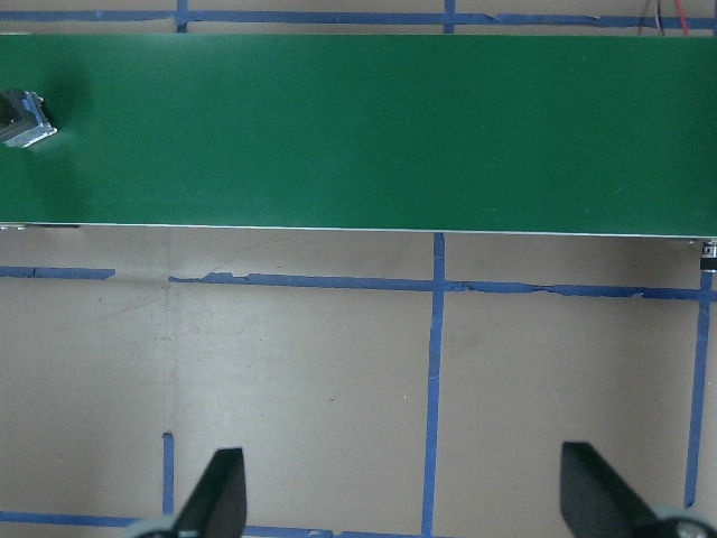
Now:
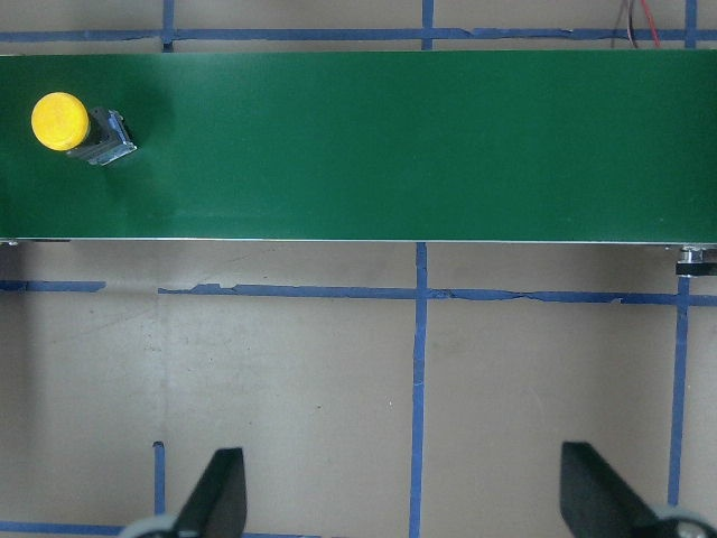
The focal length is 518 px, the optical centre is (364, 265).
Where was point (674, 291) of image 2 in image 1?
[697, 287]
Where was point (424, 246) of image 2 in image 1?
[441, 236]
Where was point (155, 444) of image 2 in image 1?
[164, 435]
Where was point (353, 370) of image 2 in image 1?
[367, 363]
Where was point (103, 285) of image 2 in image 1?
[112, 272]
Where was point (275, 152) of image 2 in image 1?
[293, 138]
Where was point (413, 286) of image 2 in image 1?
[431, 277]
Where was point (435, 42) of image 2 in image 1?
[456, 27]
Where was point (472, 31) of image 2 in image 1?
[495, 17]
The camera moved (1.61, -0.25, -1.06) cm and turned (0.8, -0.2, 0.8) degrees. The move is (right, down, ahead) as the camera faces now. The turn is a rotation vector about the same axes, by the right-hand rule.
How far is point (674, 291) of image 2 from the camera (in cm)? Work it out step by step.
Match in image 1: (697, 287)
Lens distortion: small
With the camera's turn undone = (697, 287) rotated by (-0.8, 0.2, -0.8) degrees = (700, 290)
Parallax in x = 700 - 674 = 26 px
Pixels from centre = 700 - 364 = 336 px
Depth = (focal length * move right - pixels from centre * move ahead) / parallax = (518 * 1.61 - 336 * (-1.06)) / 26 = (833.98 - (-356.16)) / 26 = 1190.14 / 26 = 45.8 cm
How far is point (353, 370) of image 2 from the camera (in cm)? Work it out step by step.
Match in image 1: (367, 363)
Lens distortion: small
With the camera's turn undone = (367, 363) rotated by (-0.8, 0.2, -0.8) degrees = (370, 370)
Parallax in x = 370 - 353 = 17 px
Pixels from centre = 370 - 364 = 6 px
Depth = (focal length * move right - pixels from centre * move ahead) / parallax = (518 * 1.61 - 6 * (-1.06)) / 17 = (833.98 - (-6.36)) / 17 = 840.34 / 17 = 49.4 cm
